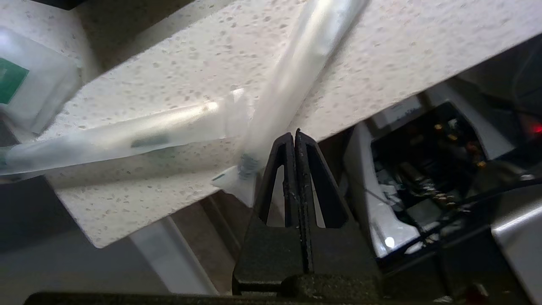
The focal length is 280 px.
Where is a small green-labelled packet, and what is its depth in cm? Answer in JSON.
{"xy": [25, 84], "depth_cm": 19.2}
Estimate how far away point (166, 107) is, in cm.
21.4
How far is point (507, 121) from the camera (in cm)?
77.7
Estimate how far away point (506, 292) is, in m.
0.251
